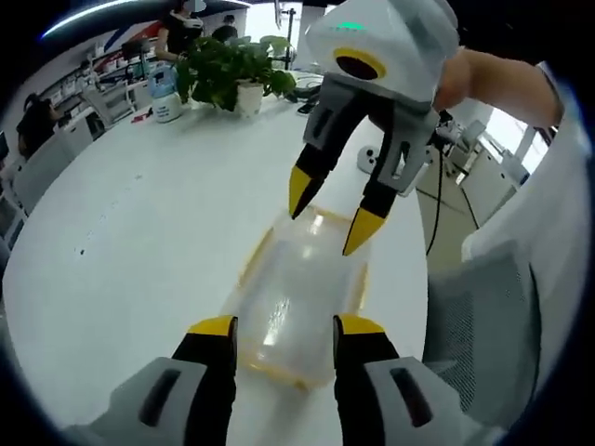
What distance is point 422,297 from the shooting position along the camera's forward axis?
0.799 feet

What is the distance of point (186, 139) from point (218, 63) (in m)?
0.223

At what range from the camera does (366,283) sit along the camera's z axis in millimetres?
253

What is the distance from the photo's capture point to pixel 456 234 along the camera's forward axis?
56.46 inches

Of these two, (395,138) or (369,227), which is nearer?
(395,138)

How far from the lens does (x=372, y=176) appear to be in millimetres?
133

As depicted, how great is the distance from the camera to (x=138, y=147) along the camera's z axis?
0.414 m

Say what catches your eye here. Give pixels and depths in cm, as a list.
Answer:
- potted plant (227, 70): 36.2 cm

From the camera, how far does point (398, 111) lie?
104 mm

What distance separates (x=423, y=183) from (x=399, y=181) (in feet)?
7.290

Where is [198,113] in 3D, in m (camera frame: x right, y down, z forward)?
(-0.334, -0.392, 0.553)

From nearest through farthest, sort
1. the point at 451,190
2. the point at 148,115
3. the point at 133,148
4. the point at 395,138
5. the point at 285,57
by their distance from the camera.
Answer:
1. the point at 395,138
2. the point at 133,148
3. the point at 148,115
4. the point at 285,57
5. the point at 451,190

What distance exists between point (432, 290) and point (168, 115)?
2.823ft

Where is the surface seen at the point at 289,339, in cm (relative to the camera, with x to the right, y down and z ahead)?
(-0.4, 13.1, 19.9)

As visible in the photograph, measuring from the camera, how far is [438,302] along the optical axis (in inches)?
9.40

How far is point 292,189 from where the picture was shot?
0.177m

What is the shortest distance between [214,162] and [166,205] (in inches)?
5.56

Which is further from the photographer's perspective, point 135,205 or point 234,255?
point 135,205
